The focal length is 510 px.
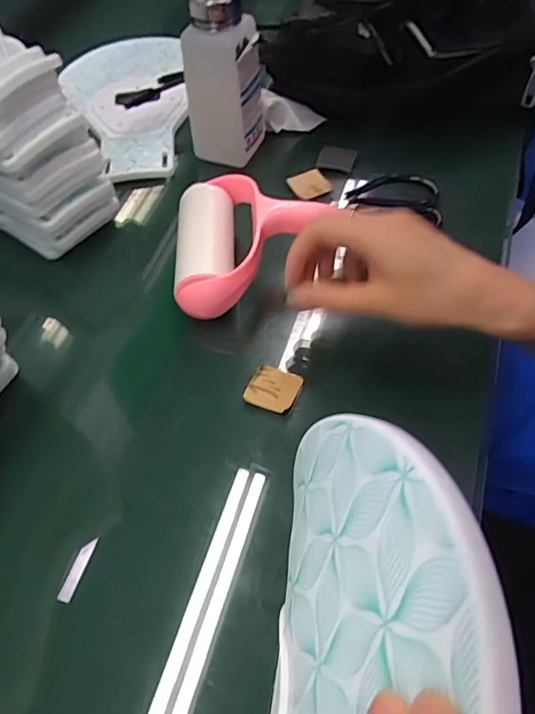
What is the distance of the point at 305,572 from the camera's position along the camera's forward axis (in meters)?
0.17

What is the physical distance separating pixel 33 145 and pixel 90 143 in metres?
0.05

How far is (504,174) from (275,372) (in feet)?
1.27

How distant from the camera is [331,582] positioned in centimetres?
15.0

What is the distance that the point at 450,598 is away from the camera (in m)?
0.10

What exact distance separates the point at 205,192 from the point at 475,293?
222mm

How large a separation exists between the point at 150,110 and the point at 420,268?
38.1cm

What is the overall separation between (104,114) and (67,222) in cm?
19.8

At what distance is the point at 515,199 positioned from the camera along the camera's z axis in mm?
603

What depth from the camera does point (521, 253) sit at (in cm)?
77.7

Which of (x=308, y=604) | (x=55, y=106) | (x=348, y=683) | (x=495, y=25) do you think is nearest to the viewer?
(x=348, y=683)

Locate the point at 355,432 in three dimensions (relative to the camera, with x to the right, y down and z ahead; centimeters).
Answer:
(2.8, 2.5, 16.2)

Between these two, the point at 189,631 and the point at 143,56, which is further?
the point at 189,631

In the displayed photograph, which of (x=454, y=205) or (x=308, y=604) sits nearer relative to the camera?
(x=308, y=604)

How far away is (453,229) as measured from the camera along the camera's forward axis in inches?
24.75

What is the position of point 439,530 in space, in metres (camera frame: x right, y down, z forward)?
(0.039, 0.040, 0.113)

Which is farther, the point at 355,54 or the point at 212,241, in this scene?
the point at 355,54

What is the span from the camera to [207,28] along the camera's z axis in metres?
0.41

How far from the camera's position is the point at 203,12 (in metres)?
0.41

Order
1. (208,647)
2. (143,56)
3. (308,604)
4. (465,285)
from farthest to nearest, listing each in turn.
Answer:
1. (208,647)
2. (143,56)
3. (465,285)
4. (308,604)

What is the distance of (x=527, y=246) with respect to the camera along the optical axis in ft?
2.58

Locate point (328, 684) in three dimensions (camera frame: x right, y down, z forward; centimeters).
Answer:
(1.7, 9.2, 13.4)
